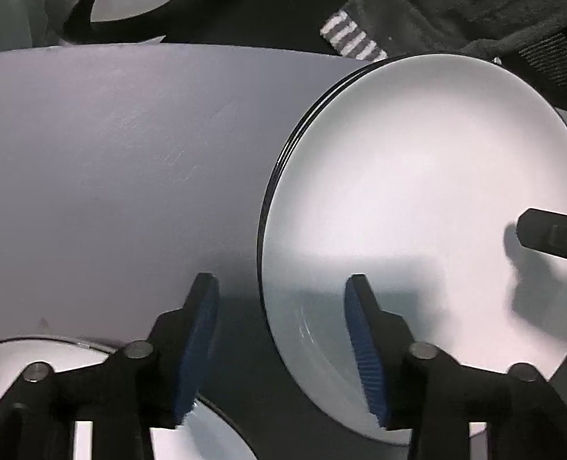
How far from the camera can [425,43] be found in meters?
0.359

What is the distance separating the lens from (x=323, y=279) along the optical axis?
13.7 cm

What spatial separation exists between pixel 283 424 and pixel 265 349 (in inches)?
1.84

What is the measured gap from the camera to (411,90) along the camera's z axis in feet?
0.412

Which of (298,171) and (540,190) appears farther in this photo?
(540,190)

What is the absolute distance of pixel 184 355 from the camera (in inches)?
3.36

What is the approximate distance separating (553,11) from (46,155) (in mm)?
453

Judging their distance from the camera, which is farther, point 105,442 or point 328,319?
point 328,319

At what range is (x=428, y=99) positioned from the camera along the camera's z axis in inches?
5.12

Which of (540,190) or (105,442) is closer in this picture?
(105,442)

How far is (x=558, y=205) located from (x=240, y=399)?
0.188 m

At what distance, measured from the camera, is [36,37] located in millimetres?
572

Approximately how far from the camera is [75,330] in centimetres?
14.2

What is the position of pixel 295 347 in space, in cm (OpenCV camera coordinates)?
(0.5, 4.4, 12.8)

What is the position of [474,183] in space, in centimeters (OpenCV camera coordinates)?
(9.0, -2.0, 14.9)

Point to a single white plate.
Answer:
(9, 373)

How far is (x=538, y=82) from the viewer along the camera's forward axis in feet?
1.112

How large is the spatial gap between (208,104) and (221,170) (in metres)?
0.030
